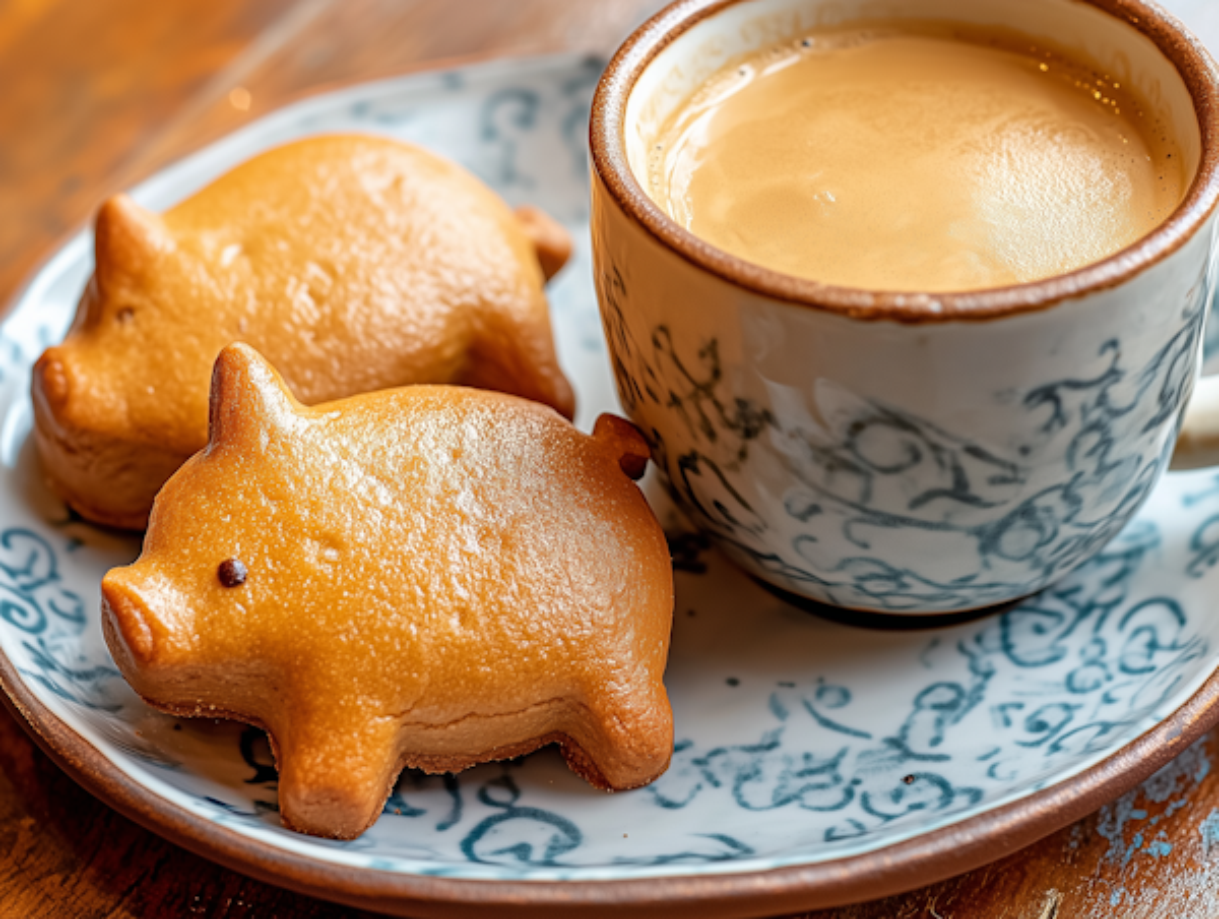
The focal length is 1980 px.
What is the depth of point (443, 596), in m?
0.274
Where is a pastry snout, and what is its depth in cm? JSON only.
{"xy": [129, 621], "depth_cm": 26.7}
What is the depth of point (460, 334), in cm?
32.5
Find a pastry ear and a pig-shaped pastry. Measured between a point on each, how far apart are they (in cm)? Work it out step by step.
Pastry ear: at (246, 395), depth ≈ 28.4 cm
Pig-shaped pastry: at (403, 590), depth ≈ 27.4 cm
Difference in the image plane ≈ 3.6 cm
Depth difference = 28.4 - 27.4 = 1.0 cm
Total distance = √(difference in the image plane² + depth difference²) = √(3.6² + 1.0²) = 3.7 cm
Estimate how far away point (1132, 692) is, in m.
0.293
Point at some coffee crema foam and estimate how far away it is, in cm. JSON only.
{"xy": [917, 161], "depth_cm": 30.2}
